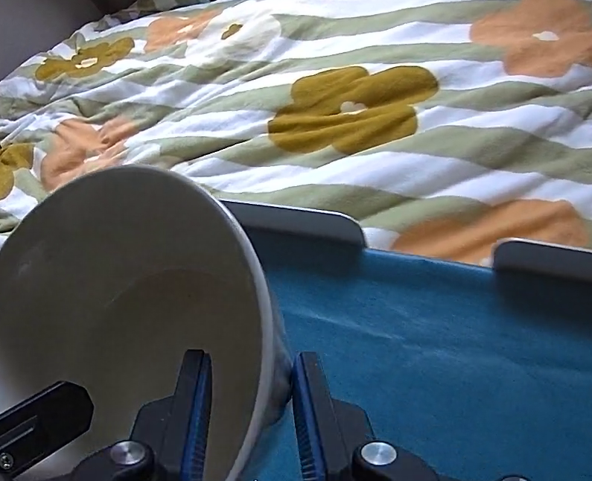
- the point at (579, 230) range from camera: 53 centimetres.
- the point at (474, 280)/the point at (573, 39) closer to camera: The point at (474, 280).
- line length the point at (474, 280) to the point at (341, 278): 11 centimetres.
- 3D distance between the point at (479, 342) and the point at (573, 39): 74 centimetres.
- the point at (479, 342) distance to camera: 31 centimetres.
